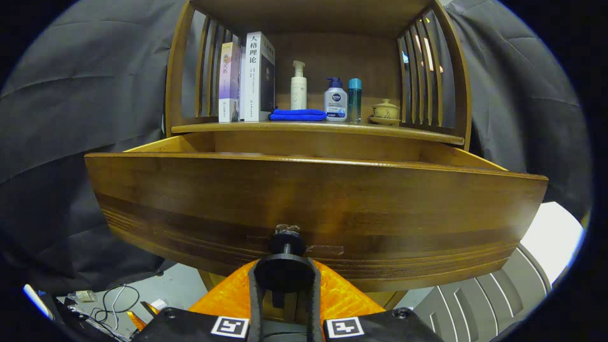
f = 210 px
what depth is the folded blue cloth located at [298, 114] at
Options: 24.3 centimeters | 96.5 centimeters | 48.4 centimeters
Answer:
48.4 centimeters
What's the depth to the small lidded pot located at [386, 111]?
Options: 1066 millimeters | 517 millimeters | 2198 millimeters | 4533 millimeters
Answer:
517 millimeters
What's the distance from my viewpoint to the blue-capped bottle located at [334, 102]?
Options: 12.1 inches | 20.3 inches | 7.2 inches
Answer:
20.3 inches
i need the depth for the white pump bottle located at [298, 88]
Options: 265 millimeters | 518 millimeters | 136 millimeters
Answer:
518 millimeters
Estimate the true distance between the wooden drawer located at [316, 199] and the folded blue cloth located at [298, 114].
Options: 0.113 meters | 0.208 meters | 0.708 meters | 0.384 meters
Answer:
0.384 meters
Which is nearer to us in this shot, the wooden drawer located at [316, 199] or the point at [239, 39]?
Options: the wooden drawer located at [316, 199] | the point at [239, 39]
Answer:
the wooden drawer located at [316, 199]
